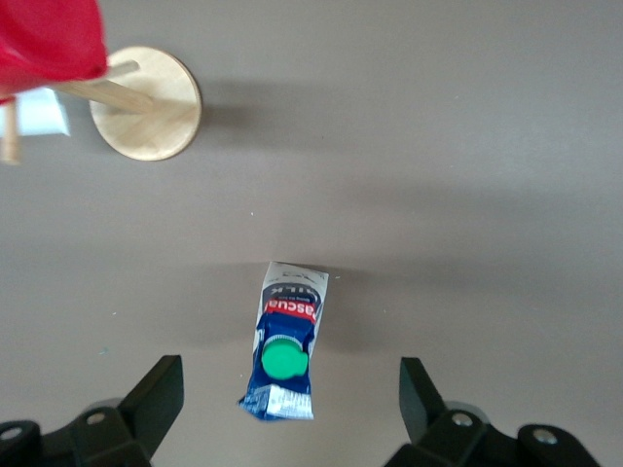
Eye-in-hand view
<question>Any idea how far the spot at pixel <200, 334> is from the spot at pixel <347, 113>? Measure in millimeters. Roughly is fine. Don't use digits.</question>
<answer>three hundred thirty-seven millimetres</answer>
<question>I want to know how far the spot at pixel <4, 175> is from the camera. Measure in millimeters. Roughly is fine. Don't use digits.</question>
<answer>four hundred fifty-six millimetres</answer>
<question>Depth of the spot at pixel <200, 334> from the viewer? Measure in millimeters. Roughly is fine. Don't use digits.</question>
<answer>four hundred ninety-seven millimetres</answer>
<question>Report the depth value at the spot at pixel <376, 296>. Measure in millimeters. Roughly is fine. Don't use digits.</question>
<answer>four hundred eighty-six millimetres</answer>
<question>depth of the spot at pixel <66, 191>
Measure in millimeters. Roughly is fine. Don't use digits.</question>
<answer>four hundred sixty millimetres</answer>
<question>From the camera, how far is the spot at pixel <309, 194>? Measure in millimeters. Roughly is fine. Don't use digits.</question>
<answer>four hundred sixty millimetres</answer>
